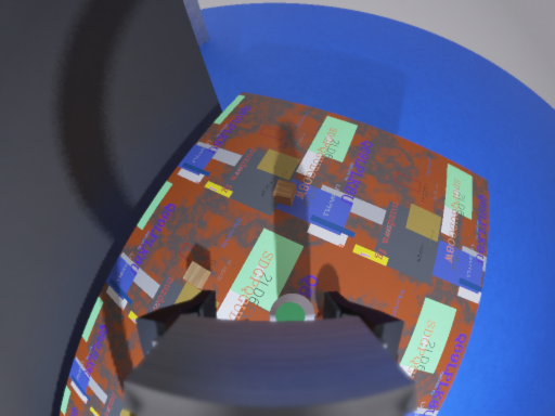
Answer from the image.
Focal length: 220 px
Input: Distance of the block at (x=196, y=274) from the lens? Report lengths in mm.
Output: The camera is 361 millimeters from the block at (x=196, y=274).
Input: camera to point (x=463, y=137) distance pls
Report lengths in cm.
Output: Looks like 130.6 centimeters.
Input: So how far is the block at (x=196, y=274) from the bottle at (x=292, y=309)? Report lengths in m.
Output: Somewhere around 0.216 meters.
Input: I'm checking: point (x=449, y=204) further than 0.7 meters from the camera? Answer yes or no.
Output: no
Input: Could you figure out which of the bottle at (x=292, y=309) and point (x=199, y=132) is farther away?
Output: Point (x=199, y=132), I'd say.
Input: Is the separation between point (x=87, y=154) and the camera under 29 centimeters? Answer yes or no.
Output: no
